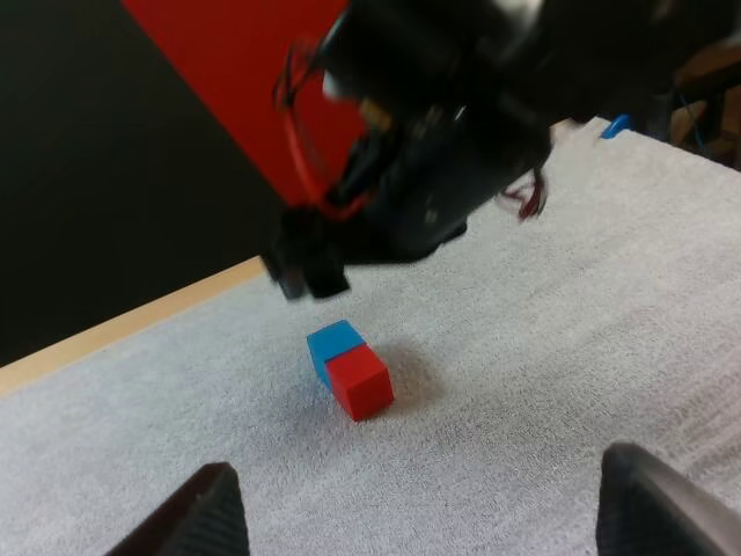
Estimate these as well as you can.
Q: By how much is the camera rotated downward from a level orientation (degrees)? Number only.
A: 36
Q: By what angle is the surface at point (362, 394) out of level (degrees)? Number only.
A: 90
